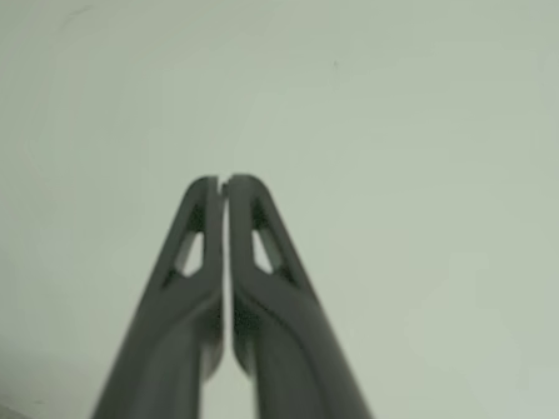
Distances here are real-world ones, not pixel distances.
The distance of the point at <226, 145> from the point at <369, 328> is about 31.4 centimeters.
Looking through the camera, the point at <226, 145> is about 62.5 centimeters away.
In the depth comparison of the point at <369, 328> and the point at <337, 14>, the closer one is the point at <337, 14>.
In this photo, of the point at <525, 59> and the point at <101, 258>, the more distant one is the point at <101, 258>.
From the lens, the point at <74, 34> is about 54.1 centimeters away.
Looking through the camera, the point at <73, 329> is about 76.2 centimeters away.
